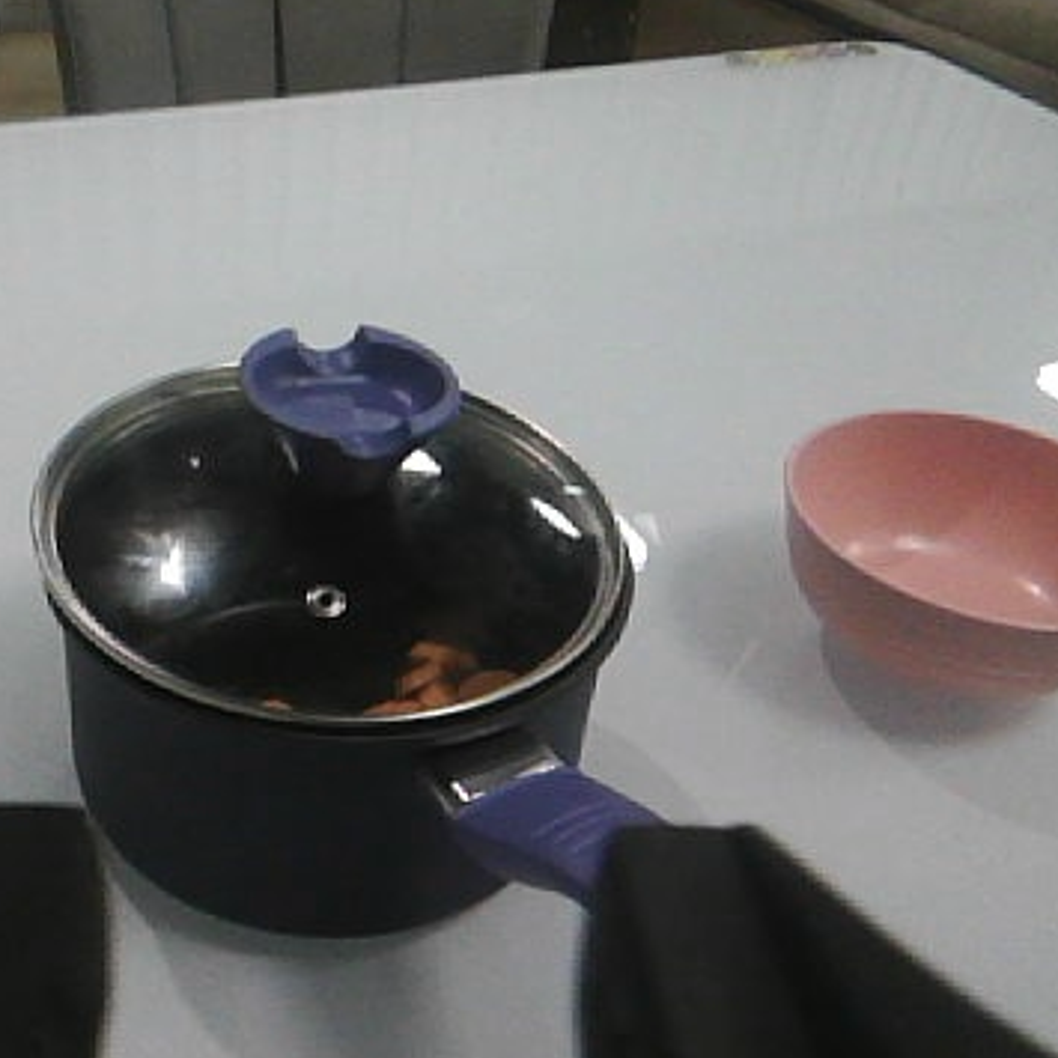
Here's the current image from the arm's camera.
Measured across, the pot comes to 156 millimeters.
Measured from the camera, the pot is 399 millimeters away.
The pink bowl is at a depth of 562 millimeters.
